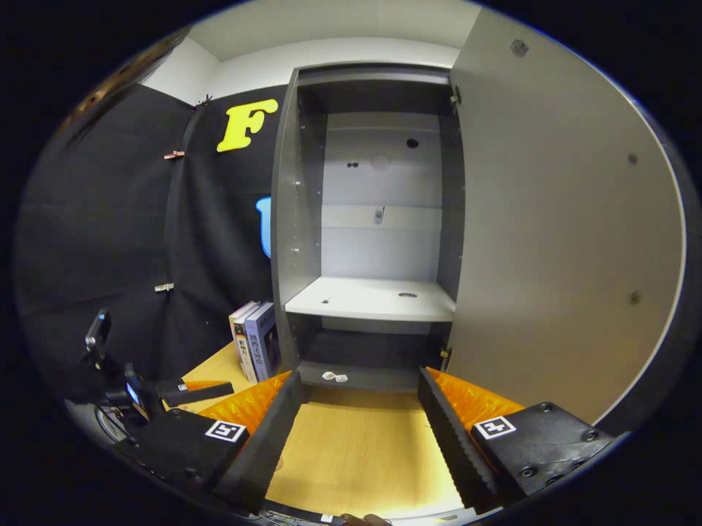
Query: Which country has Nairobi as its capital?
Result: Kenya
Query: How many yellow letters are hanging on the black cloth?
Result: One
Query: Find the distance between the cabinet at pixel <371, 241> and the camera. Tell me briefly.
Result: It's about 64.2 cm away.
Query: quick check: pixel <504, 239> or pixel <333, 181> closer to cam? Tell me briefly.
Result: Pixel <504, 239> is in front.
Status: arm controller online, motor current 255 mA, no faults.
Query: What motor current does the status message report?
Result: 255 mA
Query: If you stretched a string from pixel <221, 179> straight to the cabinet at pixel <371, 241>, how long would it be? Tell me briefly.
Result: About 73.3 cm apart.
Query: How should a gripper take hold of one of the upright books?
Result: Grip it gently but firmly across the spine and lift it straight up, so that its neighbour doesn't topple.
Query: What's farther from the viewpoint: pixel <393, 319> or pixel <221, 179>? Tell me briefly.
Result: Pixel <221, 179> is the farther one.
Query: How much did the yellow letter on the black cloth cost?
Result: Can't tell from the photo
